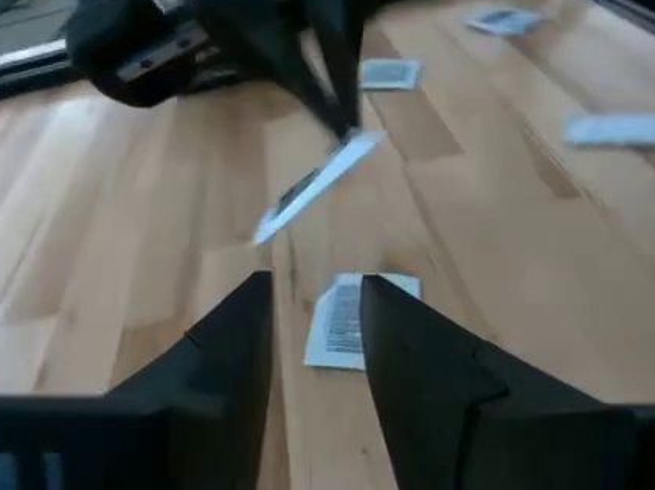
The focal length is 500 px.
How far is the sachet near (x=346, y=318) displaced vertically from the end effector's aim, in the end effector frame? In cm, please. down: 8
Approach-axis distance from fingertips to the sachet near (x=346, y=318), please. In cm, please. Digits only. 12
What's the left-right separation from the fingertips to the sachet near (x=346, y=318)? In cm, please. right: 2
